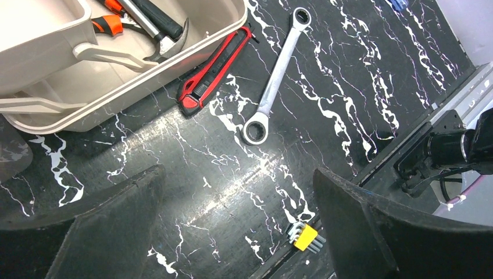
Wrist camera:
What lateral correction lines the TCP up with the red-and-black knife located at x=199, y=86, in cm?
Something like 5.0 centimeters left.
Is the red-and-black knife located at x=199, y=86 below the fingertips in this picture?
No.
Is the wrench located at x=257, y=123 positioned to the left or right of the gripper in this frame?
Confirmed: right.
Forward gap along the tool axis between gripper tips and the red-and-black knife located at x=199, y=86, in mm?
168 millimeters in the pointing direction.
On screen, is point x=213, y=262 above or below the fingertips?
Point x=213, y=262 appears below the fingertips in the photo.
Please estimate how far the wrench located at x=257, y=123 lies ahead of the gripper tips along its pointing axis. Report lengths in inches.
6.1 inches more.
